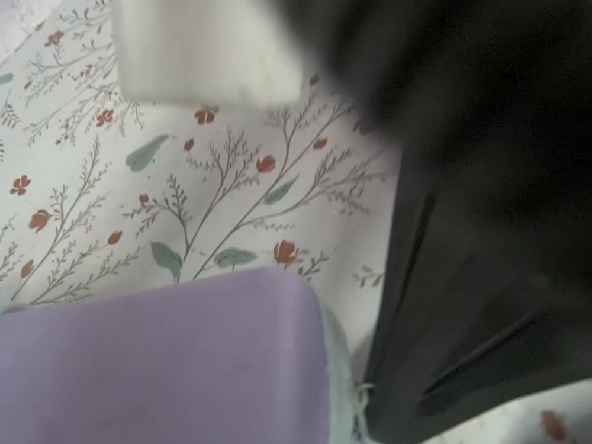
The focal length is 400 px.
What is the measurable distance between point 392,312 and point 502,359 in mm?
27

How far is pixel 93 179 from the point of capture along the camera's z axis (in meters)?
0.249

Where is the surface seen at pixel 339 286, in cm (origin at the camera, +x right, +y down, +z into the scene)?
(1.8, 2.7, 17.6)

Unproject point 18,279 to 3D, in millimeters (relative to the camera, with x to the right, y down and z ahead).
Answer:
(-168, 33, 227)

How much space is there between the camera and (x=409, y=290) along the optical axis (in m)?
0.093

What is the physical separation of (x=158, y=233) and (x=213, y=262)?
4.1 centimetres

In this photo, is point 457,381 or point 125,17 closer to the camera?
point 125,17

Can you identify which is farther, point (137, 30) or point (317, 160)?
point (317, 160)

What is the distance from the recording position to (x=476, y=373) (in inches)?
3.83

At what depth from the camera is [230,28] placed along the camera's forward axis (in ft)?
0.199

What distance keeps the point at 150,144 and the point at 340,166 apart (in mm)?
123

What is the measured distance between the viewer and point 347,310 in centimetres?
16.9

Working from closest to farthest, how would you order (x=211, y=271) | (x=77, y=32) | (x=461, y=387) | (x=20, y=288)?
(x=461, y=387) < (x=211, y=271) < (x=20, y=288) < (x=77, y=32)

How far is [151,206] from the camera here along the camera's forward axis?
0.226m

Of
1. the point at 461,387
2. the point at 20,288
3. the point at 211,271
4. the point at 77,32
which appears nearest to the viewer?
the point at 461,387

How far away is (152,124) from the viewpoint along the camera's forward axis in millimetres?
258

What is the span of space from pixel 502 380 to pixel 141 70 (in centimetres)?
9.7

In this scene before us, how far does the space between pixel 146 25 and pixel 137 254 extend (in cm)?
17.3

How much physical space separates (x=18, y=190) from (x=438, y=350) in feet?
0.940

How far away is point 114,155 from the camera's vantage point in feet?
0.833

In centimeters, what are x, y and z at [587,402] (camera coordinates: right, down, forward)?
(9.7, 5.7, 13.5)

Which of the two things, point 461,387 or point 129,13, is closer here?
point 129,13

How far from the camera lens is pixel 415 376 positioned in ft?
0.324
